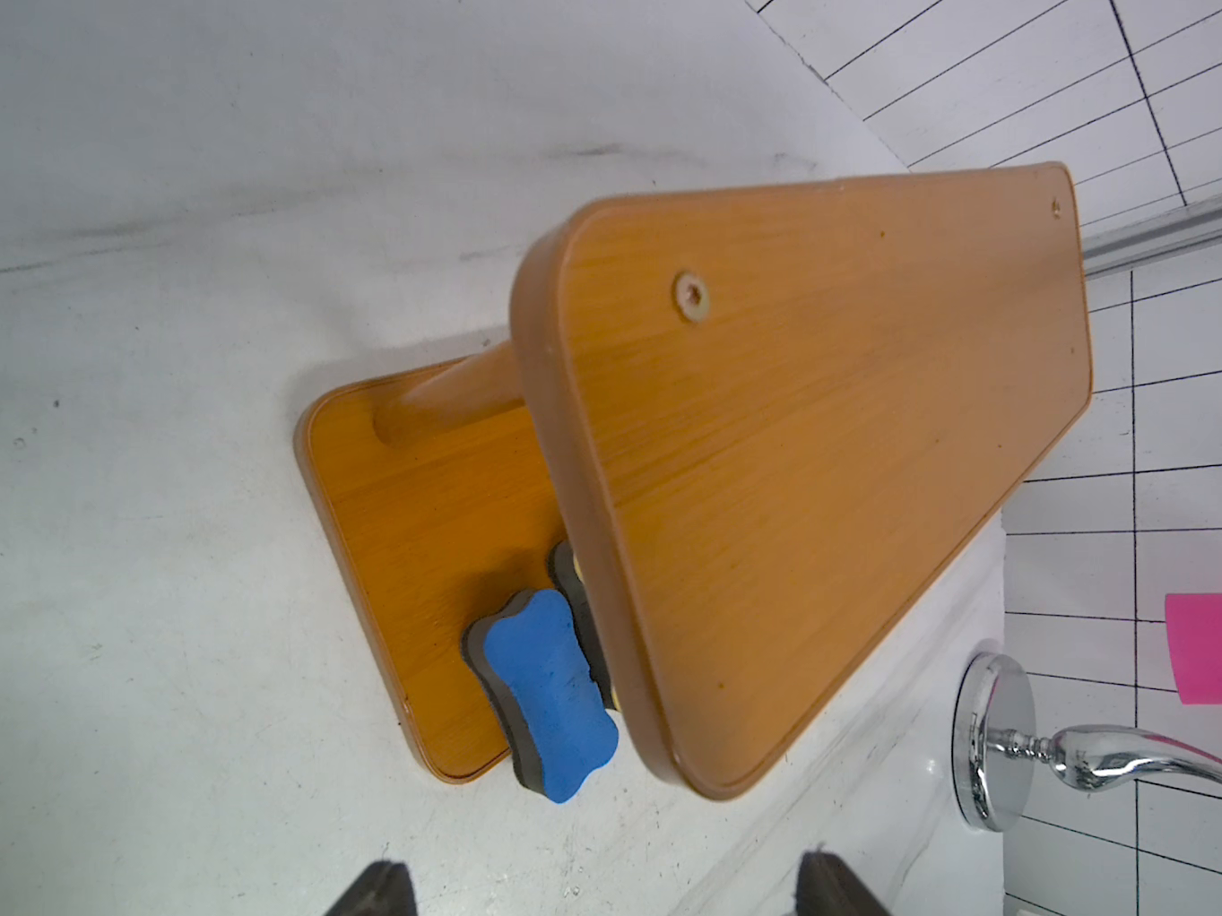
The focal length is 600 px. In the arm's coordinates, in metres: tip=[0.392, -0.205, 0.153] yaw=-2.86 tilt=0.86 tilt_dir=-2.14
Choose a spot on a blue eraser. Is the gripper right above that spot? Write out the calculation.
Blue eraser: at (525, 661)
Where the gripper would land: (315, 722)
Error right in the picture ≈ 0.060 m
Error up in the picture ≈ 0.017 m
Picture right, in the arm's axes = (cos(yaw), sin(yaw)) = (cos(-2.86), sin(-2.86)) = (-0.961, -0.278)
Picture up, in the arm's axes = (-sin(yaw), cos(yaw)) = (0.278, -0.961)
Move = error right * picture right + error up * picture up = 0.060 * (-0.961, -0.278) + 0.017 * (0.278, -0.961) = (-0.053, -0.033) m
Goal = tip + move = (0.392, -0.205) + (-0.053, -0.033) = (0.339, -0.238) m
Distance to move = sqrt((-0.053)^2 + (-0.033)^2) = 0.062 m
Lined up (within 0.02 m)? 0.062 >= 0.02, so no
